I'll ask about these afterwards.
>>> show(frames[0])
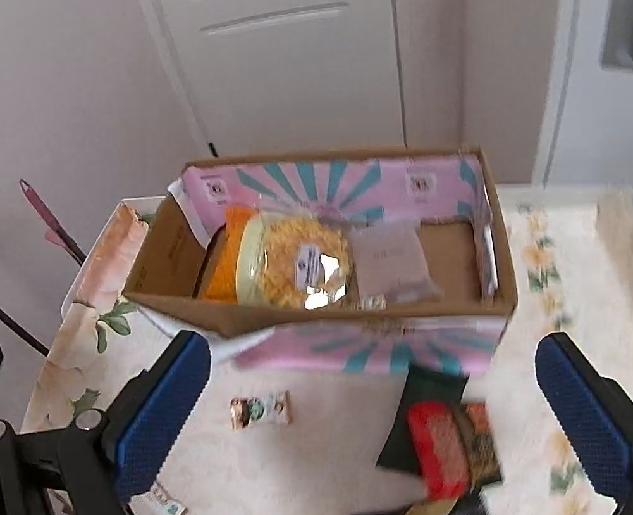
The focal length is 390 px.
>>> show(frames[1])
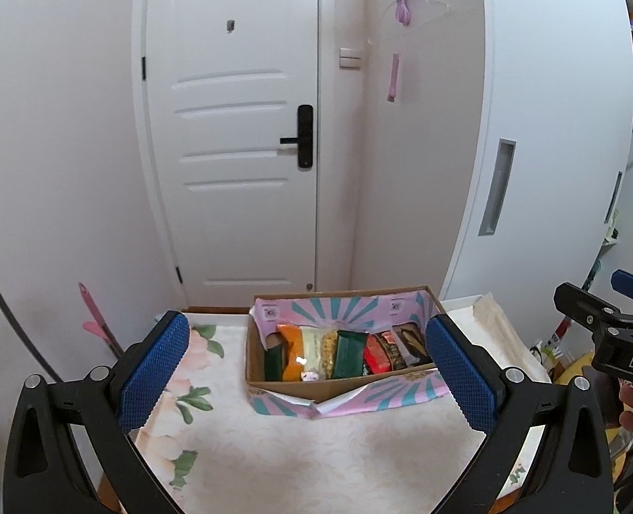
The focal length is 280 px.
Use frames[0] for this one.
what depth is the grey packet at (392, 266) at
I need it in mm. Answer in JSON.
{"value_mm": 349}
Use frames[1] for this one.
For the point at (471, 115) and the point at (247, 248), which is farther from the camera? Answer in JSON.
{"value": "point at (247, 248)"}
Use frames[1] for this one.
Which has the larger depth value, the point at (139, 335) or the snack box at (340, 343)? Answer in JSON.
{"value": "point at (139, 335)"}
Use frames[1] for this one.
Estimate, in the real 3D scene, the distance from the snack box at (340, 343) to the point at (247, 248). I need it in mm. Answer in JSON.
{"value_mm": 1057}
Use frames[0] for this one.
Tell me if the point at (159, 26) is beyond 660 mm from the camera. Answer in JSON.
{"value": true}
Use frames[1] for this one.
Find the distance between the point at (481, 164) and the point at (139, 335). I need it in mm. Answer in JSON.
{"value_mm": 1352}
